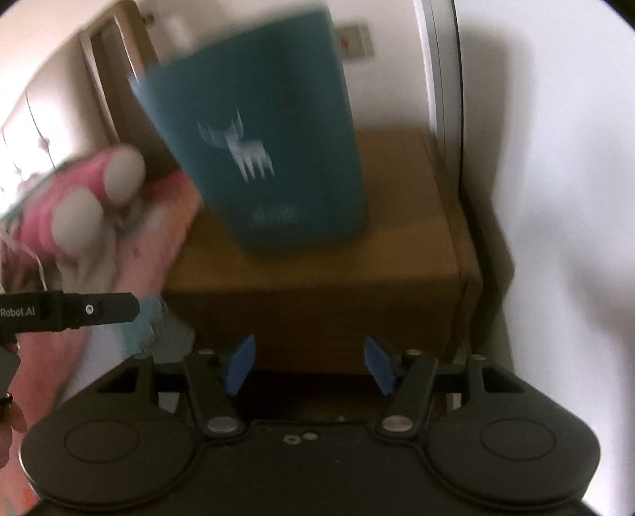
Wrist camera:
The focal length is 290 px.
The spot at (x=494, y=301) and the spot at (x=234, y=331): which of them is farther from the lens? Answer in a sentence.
Given the spot at (x=494, y=301) and the spot at (x=234, y=331), the farther one from the lens is the spot at (x=234, y=331).
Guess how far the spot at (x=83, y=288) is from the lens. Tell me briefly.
The depth of the spot at (x=83, y=288) is 41.1 cm.
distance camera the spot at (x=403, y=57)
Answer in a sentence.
The camera is separated from the spot at (x=403, y=57) by 43.9 cm.
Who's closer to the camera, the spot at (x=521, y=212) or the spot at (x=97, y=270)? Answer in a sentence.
Weighing the spot at (x=521, y=212) against the spot at (x=97, y=270) for camera distance, the nearer is the spot at (x=521, y=212).
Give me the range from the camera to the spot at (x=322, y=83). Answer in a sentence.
The distance between the lens and the spot at (x=322, y=83) is 22.0 cm.
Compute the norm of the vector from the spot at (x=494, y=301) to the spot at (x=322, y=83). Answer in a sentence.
Going straight from the spot at (x=494, y=301) to the spot at (x=322, y=83) covers 41.6 cm.
